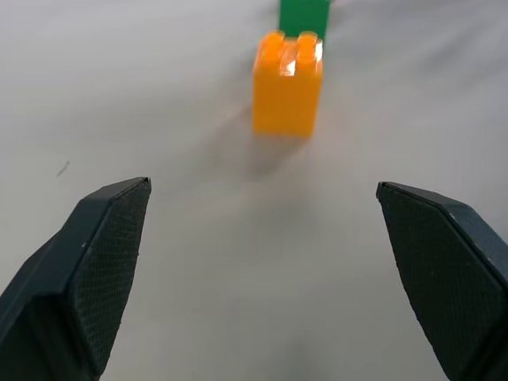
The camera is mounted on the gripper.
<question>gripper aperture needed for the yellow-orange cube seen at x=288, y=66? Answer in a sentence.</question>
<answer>For the yellow-orange cube seen at x=288, y=66, the width is 0.033 metres.</answer>
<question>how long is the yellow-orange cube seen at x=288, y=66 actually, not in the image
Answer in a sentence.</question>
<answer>Lengthwise, the yellow-orange cube seen at x=288, y=66 comes in at around 0.053 metres.</answer>
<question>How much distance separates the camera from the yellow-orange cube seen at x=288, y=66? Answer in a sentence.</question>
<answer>As far as I can tell, the yellow-orange cube seen at x=288, y=66 is 0.174 metres from the camera.</answer>
